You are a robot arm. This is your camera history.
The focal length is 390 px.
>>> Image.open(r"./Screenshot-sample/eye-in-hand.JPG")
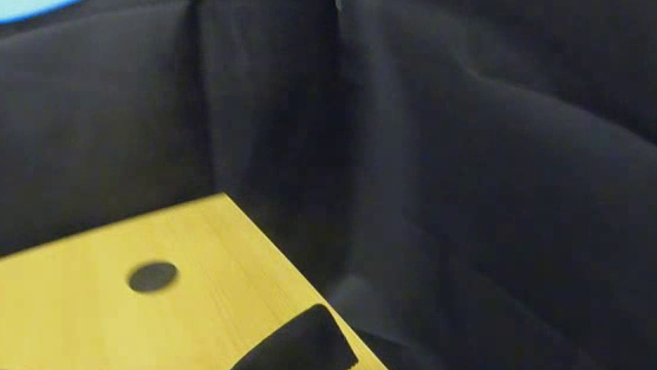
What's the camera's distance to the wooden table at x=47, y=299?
31.3 cm
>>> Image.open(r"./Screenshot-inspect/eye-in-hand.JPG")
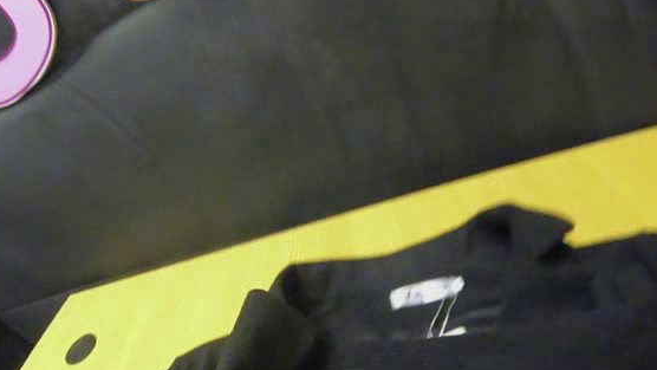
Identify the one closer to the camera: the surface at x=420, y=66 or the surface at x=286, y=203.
The surface at x=420, y=66
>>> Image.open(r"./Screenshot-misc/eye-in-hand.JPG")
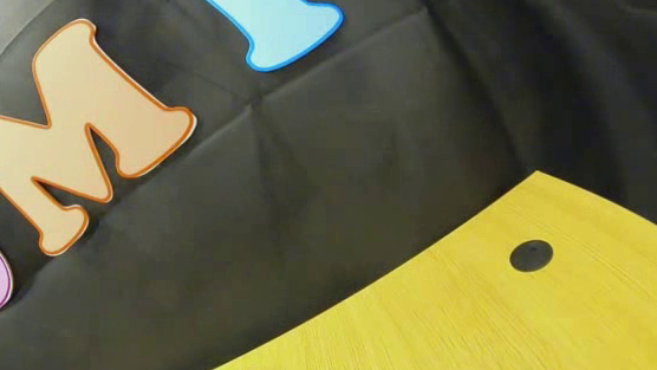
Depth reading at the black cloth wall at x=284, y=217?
57.2 cm
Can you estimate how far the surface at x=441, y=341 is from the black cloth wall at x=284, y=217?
29.5 cm
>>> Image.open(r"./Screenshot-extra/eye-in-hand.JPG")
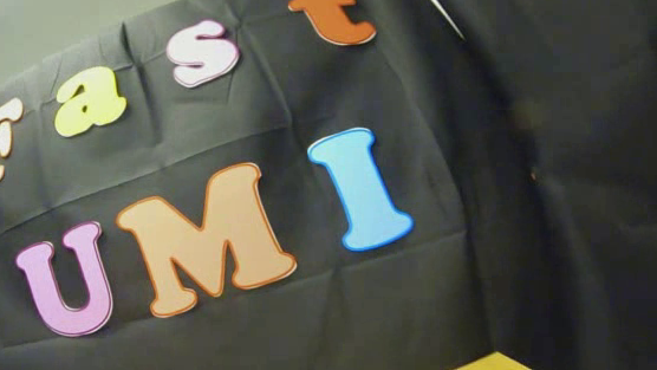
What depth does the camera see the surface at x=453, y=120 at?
94.7 cm
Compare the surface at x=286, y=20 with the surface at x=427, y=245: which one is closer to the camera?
The surface at x=427, y=245
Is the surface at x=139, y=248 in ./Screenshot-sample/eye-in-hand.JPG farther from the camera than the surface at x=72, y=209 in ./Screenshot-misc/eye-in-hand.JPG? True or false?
False
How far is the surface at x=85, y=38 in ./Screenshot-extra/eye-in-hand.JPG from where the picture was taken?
101.8 cm
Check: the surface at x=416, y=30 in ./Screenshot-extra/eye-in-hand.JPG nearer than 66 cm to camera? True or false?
False
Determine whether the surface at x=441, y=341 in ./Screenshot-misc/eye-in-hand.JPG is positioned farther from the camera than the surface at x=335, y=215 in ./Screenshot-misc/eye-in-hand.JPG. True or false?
False
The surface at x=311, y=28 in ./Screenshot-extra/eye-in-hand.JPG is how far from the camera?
100.8 cm
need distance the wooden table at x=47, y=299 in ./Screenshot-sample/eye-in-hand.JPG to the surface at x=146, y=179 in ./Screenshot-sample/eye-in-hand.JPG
23.1 cm
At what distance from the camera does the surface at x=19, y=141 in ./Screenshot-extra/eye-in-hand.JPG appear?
88.6 cm
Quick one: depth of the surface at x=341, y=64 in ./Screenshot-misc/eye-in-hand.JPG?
54.4 cm
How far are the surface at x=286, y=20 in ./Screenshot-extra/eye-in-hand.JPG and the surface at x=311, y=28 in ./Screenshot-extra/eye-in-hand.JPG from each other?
7.3 cm
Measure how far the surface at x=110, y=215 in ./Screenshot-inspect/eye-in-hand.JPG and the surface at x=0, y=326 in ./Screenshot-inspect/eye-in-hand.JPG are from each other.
43.9 cm
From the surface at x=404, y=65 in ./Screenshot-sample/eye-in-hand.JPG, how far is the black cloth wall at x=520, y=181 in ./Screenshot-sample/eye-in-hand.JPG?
26.4 cm
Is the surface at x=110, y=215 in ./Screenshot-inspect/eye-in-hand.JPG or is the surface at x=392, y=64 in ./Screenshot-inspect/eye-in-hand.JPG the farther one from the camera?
The surface at x=110, y=215 in ./Screenshot-inspect/eye-in-hand.JPG
